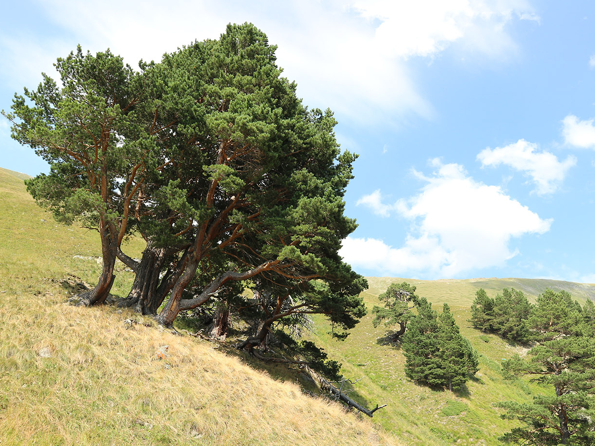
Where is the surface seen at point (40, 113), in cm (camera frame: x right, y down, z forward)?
(-1098, -469, 1287)

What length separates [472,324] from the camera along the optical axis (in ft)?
206

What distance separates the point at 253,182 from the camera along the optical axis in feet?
51.2

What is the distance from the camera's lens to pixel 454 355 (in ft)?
124

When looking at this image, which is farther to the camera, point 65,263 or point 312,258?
point 65,263

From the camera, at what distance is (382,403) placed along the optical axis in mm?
26711

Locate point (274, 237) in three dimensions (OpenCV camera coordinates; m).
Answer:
(-1.09, 0.68, 14.66)

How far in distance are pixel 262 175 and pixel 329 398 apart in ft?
44.7

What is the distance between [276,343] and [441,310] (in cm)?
5806

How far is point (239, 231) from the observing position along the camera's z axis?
639 inches

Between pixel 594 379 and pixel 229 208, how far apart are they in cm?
2679

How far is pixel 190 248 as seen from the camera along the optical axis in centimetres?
1656

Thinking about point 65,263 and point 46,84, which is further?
point 65,263

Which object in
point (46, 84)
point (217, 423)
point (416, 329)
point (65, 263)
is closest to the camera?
point (217, 423)

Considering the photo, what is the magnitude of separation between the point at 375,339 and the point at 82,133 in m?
48.5

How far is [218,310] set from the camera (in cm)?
2117

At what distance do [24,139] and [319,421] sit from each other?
55.5 feet

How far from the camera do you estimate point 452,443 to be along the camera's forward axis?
27.8 meters

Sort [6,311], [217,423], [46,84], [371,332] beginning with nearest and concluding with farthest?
[217,423], [6,311], [46,84], [371,332]

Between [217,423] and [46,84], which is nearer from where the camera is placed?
[217,423]

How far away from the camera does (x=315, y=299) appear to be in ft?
58.6

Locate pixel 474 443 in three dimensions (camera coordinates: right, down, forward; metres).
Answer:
(15.22, 19.04, 27.94)

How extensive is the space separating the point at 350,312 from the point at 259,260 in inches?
246
